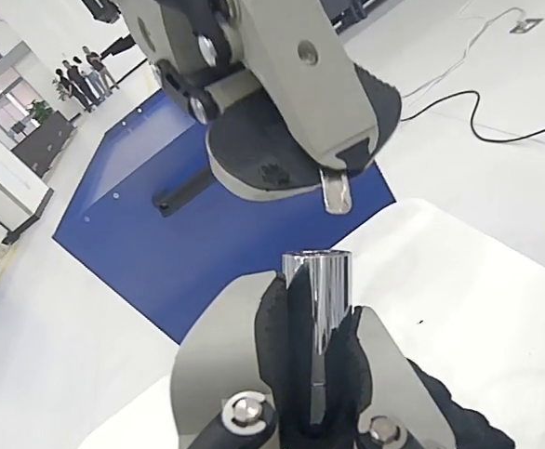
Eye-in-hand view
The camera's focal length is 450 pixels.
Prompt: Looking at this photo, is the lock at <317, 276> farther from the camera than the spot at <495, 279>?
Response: No.

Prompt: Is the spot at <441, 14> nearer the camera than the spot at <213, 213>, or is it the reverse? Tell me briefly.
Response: The spot at <213, 213> is nearer the lens.

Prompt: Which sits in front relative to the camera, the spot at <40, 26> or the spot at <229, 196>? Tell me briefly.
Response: It looks like the spot at <229, 196> is nearer.

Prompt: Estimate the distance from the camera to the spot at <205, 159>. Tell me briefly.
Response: Close to 598 millimetres.

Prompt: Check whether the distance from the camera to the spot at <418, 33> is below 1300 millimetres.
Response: No.

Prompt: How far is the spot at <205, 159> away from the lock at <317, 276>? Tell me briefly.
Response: Looks like 497 millimetres.

